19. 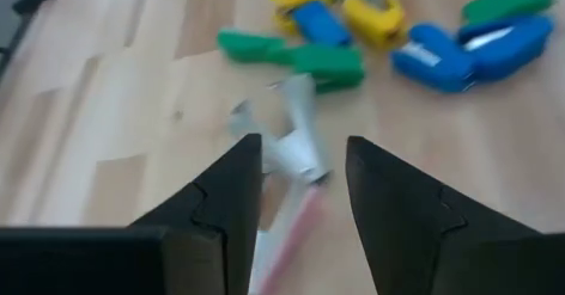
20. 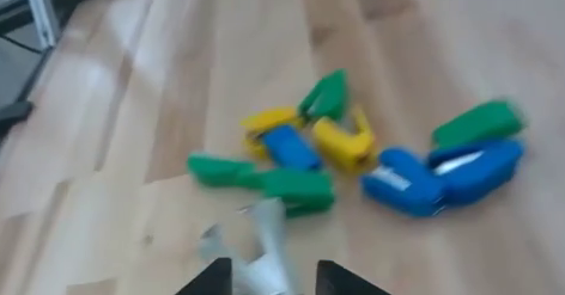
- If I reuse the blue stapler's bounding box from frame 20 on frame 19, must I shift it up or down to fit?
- Up
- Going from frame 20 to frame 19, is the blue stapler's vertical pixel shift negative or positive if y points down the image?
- Negative
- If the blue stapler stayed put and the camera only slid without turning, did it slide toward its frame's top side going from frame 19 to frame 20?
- Yes
